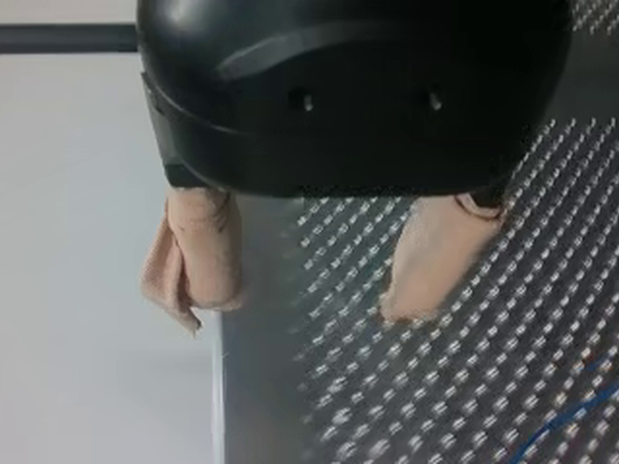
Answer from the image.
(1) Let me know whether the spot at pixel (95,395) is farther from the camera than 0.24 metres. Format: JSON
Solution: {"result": true}
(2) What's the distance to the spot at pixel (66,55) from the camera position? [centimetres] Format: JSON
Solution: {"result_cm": 58.0}
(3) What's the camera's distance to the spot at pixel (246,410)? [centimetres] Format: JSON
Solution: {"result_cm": 35.7}
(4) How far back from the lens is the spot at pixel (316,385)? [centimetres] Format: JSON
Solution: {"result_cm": 37.1}
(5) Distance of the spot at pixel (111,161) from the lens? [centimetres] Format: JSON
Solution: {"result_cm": 48.7}
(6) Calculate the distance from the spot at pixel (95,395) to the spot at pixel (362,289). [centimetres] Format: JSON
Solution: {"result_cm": 19.1}
